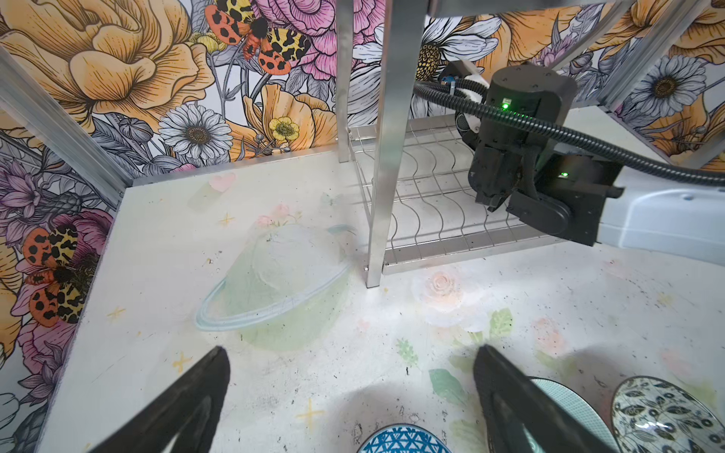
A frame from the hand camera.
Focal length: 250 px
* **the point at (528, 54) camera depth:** 54.4 centimetres.
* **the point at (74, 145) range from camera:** 44.9 centimetres.
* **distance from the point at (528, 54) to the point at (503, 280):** 46.4 centimetres.
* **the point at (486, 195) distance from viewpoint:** 31.0 centimetres.
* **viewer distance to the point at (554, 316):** 36.9 centimetres.
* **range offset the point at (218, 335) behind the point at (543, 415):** 29.3 centimetres.
